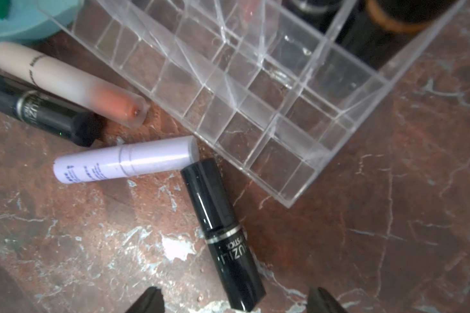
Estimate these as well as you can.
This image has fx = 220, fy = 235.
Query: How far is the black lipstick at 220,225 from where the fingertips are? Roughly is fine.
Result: 3 cm
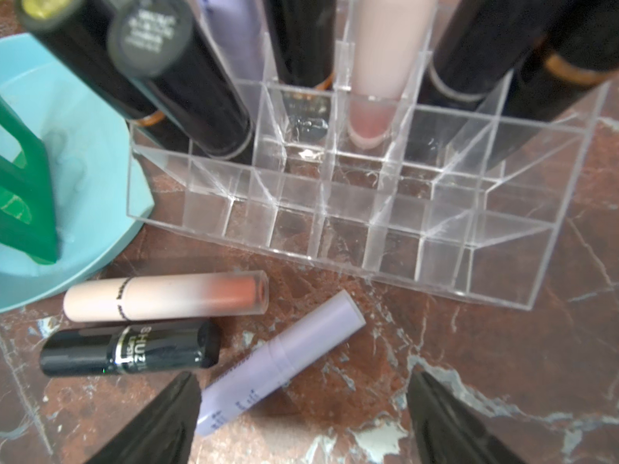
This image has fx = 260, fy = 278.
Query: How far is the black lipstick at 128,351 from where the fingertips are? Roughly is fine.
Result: 8 cm
